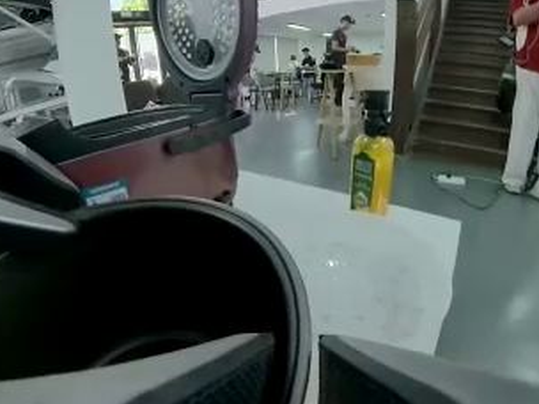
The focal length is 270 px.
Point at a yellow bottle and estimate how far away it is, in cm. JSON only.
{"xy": [373, 156], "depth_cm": 33.9}
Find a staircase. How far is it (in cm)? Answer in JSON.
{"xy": [460, 124], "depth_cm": 219.0}
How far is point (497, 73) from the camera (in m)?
2.328
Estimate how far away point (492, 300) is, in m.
0.872
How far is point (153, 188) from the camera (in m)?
0.281
